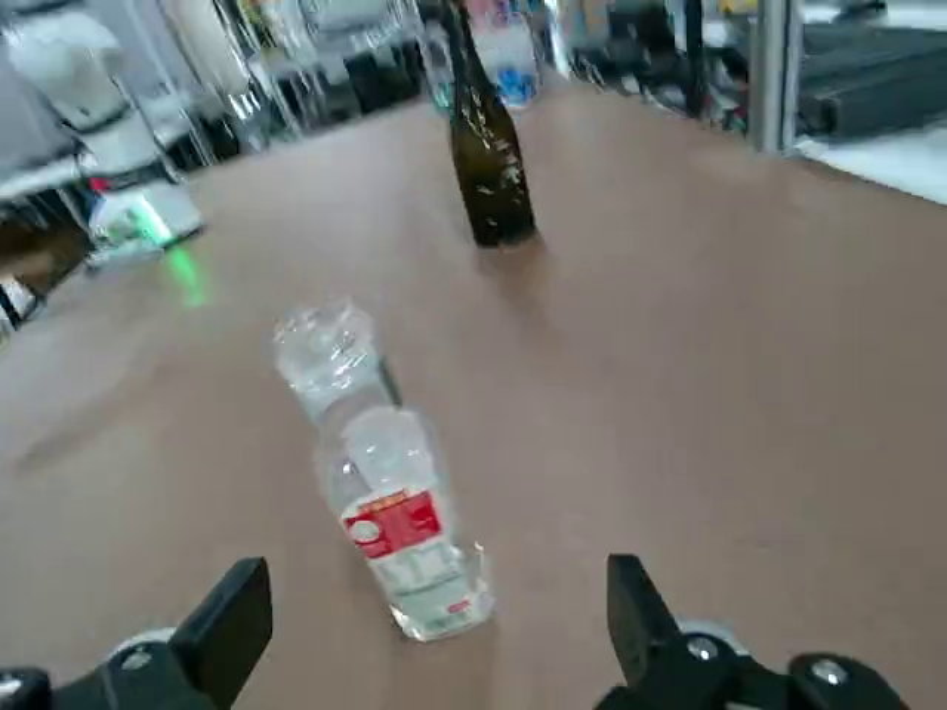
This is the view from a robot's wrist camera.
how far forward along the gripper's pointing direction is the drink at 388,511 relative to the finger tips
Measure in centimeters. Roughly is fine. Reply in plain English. It's 8 cm.
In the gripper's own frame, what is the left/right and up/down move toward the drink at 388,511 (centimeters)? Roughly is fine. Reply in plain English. Move the gripper 3 cm left and 2 cm down.
